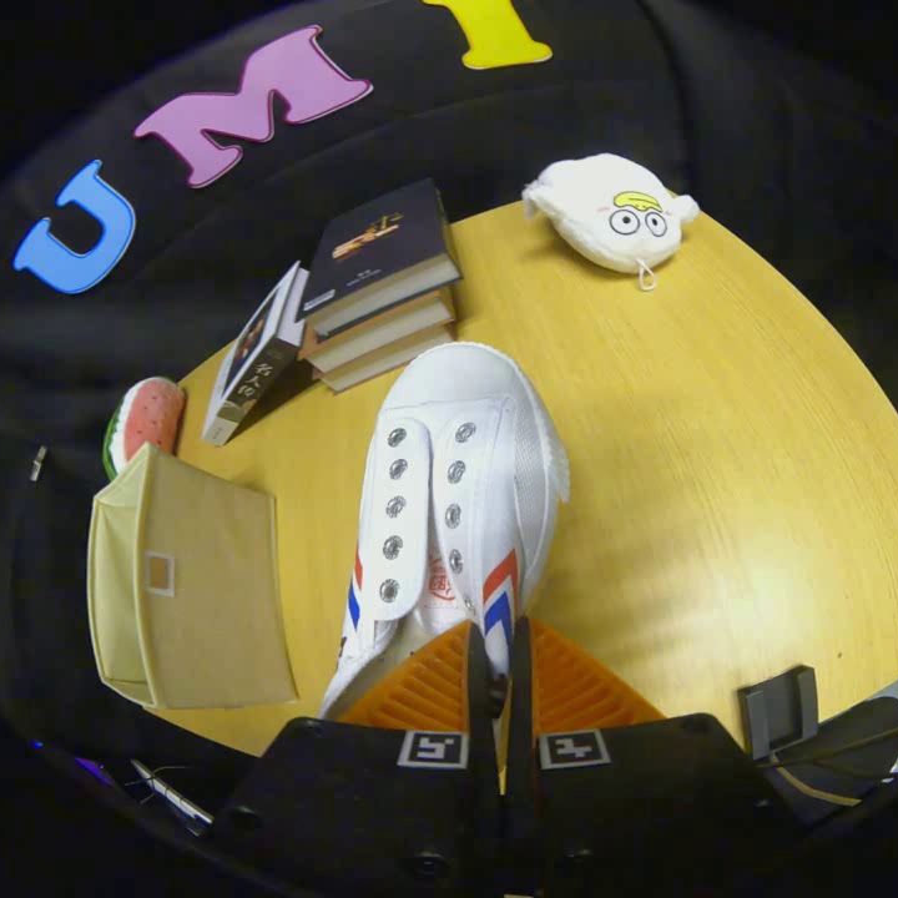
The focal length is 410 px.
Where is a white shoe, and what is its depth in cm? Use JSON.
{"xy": [469, 478], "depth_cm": 14.8}
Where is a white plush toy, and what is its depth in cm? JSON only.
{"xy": [619, 216], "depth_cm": 32.0}
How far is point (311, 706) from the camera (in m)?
0.312
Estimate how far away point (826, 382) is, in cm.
28.5
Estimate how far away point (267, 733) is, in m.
0.309
